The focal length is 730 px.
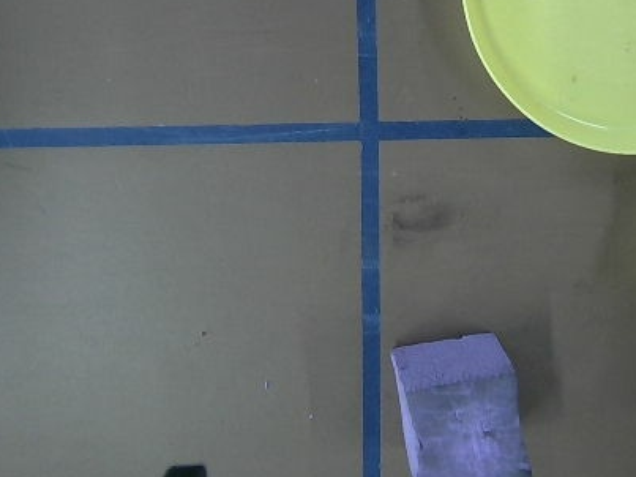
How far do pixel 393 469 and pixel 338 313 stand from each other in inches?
3.91

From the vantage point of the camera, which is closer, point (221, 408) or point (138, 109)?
point (138, 109)

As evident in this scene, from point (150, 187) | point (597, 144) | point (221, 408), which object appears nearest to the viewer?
point (597, 144)

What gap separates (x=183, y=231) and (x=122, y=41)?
0.335ft

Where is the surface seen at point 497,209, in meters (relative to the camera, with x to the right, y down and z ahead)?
(0.098, -0.016, 0.389)

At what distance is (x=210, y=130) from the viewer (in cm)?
38.3

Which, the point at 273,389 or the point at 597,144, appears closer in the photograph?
the point at 597,144

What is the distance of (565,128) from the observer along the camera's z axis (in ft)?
1.192

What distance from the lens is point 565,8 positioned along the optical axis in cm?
36.3

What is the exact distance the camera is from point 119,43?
1.229 feet

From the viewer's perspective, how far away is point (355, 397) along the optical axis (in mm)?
415

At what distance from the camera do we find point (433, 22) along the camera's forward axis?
36.9 centimetres

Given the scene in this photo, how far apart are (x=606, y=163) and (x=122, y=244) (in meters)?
0.264

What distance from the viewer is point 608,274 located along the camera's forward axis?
396mm

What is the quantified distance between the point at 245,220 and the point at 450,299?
0.120m

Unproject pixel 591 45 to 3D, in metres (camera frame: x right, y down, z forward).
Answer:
(0.142, -0.101, 0.366)

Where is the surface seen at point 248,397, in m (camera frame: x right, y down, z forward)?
(-0.038, 0.088, 0.416)

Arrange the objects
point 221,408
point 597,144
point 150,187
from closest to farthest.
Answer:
point 597,144 → point 150,187 → point 221,408

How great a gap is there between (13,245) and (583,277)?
30.8 cm

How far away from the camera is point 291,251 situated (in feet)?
1.302

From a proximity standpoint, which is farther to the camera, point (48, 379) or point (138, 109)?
point (48, 379)

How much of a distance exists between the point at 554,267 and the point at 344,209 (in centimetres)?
12.1

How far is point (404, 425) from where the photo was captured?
0.400m
